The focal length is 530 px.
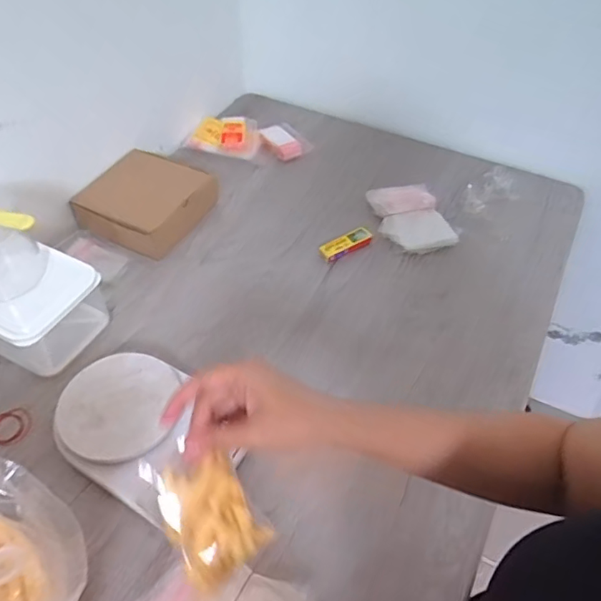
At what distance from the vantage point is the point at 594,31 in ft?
1.899

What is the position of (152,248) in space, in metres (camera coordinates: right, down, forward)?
(-0.220, -0.077, 0.791)

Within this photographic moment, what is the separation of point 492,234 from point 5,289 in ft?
2.250

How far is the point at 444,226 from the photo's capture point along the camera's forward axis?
826 mm

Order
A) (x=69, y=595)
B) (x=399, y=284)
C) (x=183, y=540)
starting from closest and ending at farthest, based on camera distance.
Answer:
(x=69, y=595), (x=183, y=540), (x=399, y=284)

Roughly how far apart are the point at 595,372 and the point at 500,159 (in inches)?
23.99

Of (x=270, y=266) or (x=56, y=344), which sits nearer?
(x=56, y=344)

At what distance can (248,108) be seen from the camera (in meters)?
1.098

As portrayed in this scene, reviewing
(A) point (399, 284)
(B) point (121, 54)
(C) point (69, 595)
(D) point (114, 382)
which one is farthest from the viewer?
(B) point (121, 54)

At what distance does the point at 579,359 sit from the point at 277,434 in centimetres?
107.6

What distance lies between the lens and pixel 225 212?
872 mm

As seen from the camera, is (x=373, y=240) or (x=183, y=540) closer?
(x=183, y=540)

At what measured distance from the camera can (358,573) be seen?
1.688ft

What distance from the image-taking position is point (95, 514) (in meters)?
0.550

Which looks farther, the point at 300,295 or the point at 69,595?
the point at 300,295

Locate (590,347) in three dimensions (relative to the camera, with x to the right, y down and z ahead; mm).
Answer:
(646, 104, 1180)

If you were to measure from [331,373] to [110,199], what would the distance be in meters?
0.471

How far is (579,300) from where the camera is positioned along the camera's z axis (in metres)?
1.096

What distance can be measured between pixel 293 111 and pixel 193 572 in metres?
0.905

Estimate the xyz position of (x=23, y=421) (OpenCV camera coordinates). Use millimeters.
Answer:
(-323, 141, 617)

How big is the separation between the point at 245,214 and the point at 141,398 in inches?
15.20

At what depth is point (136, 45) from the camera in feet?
3.727

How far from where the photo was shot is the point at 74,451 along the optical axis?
0.558m
